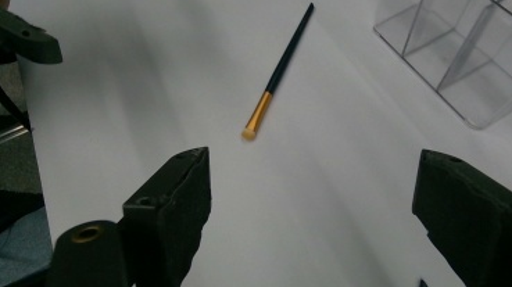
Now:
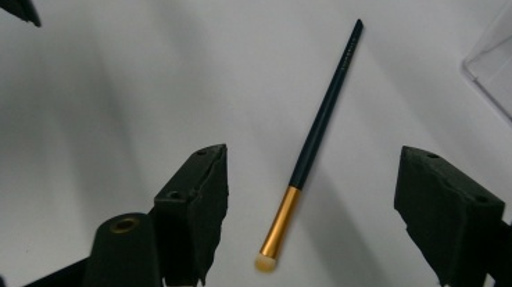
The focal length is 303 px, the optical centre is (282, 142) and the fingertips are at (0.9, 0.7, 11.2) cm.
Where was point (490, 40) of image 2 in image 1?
[389, 13]
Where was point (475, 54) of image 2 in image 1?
[380, 21]
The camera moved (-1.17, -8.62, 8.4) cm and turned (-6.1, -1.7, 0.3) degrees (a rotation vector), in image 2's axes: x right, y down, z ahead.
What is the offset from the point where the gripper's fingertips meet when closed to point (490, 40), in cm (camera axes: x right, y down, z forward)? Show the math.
Same point in image 1: (389, 13)
Lens distortion: small
Without the rotation = (389, 13) rotated by (6.1, 1.7, -0.3) degrees = (405, -29)
Shift in x = 405 - 490 = -85 px
Pixels from centre = 405 - 282 = 123 px
Depth = (focal length * move right - pixels from centre * move ahead) / shift = (303 * (-1.17) - 123 * 8.4) / (-85) = (-354.51 - 1033.2) / (-85) = -1387.71 / (-85) = 16.3 cm
Right of the camera = (x - centre x) * depth / focal length = (490 - 282) * 16.3 / 303 = 11.2 cm
Down from the camera = (y - centre y) * depth / focal length = (40 - 142) * 16.3 / 303 = -5.5 cm
From the fingertips = (right, down, depth) - fingertips = (11.2, -5.5, 16.3) - (0.9, 0.7, 11.2) = (10.3, -6.2, 5.1) cm
If I closed now, would that point be between the fingertips? no
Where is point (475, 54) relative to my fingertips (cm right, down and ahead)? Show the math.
Same point in image 1: (380, 21)
Lens distortion: small
Without the rotation = (380, 21) rotated by (6.1, 1.7, -0.3) degrees = (395, -20)
Shift in x = 395 - 475 = -80 px
Pixels from centre = 395 - 282 = 113 px
Depth = (focal length * move right - pixels from centre * move ahead) / shift = (303 * (-1.17) - 113 * 8.4) / (-80) = (-354.51 - 949.2) / (-80) = -1303.71 / (-80) = 16.3 cm
Right of the camera = (x - centre x) * depth / focal length = (475 - 282) * 16.3 / 303 = 10.4 cm
Down from the camera = (y - centre y) * depth / focal length = (54 - 142) * 16.3 / 303 = -4.7 cm
From the fingertips = (right, down, depth) - fingertips = (10.4, -4.7, 16.3) - (0.9, 0.7, 11.2) = (9.5, -5.4, 5.1) cm
If I closed now, would that point be between the fingertips? no
